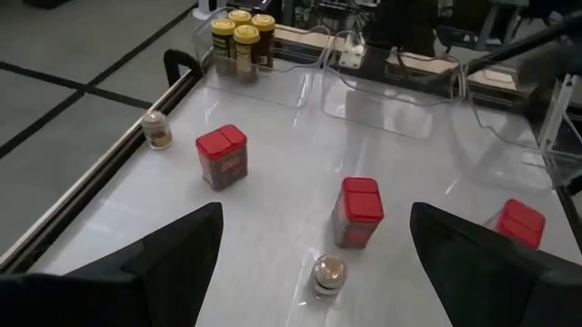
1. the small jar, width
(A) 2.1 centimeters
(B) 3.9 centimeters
B
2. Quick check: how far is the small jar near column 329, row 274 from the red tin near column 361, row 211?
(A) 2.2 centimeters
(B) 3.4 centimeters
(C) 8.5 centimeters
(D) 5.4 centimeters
C
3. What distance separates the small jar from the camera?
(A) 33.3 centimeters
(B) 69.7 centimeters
A
